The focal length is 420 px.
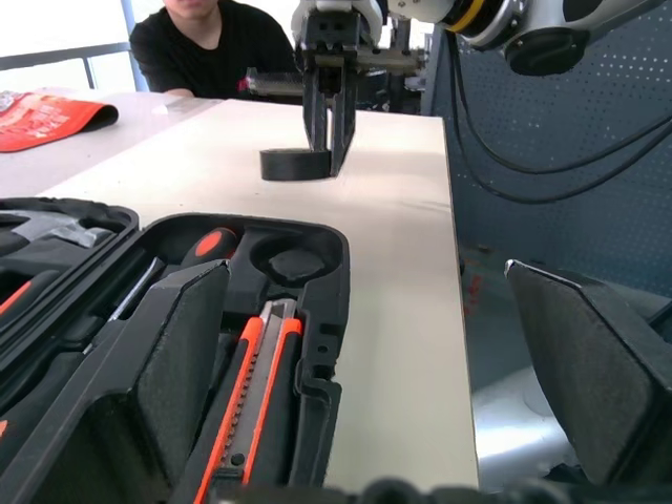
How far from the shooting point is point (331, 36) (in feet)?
0.885

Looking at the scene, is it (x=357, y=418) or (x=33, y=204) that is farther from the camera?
(x=33, y=204)

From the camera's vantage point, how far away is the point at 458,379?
211 millimetres

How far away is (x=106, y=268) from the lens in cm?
22.7

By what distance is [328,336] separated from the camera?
7.59 inches

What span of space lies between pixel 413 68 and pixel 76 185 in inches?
13.03

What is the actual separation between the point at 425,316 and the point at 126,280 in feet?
0.579

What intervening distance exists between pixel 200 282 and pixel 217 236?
193 millimetres

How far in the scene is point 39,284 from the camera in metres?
0.212

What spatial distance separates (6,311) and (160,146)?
0.362 m

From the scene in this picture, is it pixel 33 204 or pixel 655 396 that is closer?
pixel 655 396

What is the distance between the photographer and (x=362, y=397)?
199 millimetres

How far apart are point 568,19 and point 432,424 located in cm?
30.6

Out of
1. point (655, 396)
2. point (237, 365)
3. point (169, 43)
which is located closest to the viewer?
point (655, 396)

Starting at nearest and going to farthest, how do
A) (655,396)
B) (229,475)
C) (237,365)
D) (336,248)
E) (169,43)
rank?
1. (655,396)
2. (229,475)
3. (237,365)
4. (336,248)
5. (169,43)

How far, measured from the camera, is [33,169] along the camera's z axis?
1.412 feet

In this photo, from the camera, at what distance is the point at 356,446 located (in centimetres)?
17.7

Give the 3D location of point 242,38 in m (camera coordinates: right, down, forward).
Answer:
(-0.223, -0.510, 0.961)

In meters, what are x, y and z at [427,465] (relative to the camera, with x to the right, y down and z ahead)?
(0.038, 0.088, 0.171)

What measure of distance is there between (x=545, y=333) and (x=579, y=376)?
0.043 ft

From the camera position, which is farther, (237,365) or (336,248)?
(336,248)

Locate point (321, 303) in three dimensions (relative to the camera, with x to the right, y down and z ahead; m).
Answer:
(-0.008, 0.026, 0.220)

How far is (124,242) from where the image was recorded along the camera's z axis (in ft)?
0.844
